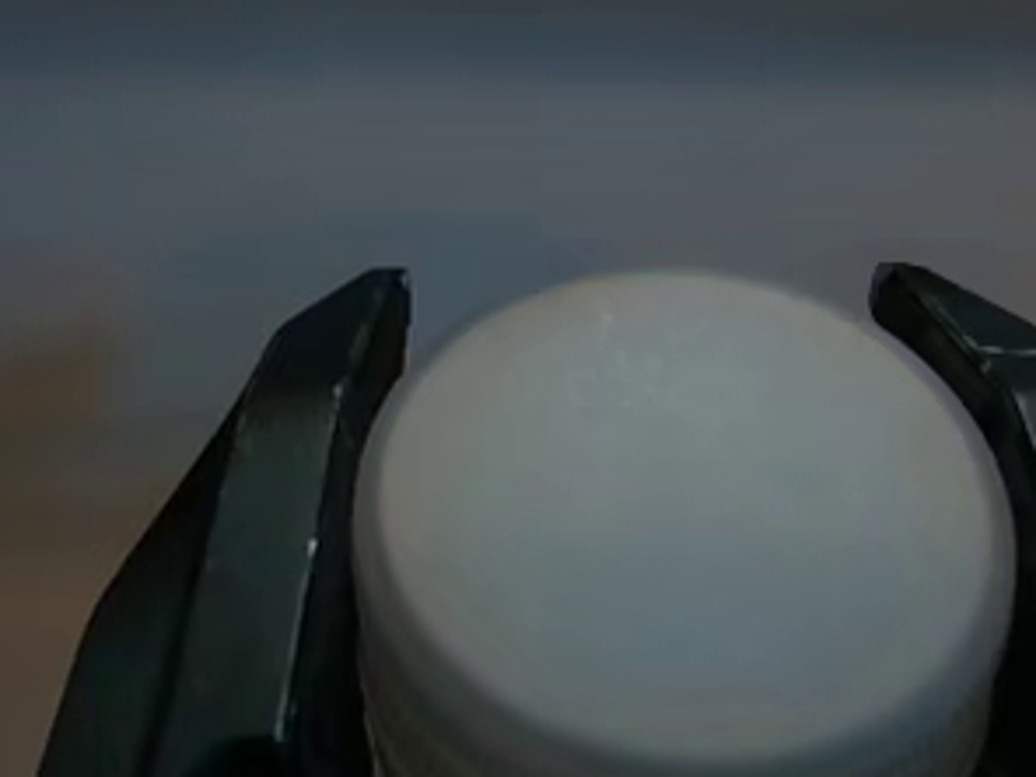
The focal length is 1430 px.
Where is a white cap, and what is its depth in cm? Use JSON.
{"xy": [687, 575], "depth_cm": 7.2}
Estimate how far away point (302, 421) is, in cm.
8.0
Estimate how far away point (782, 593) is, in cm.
7.1
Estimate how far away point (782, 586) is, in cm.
7.2
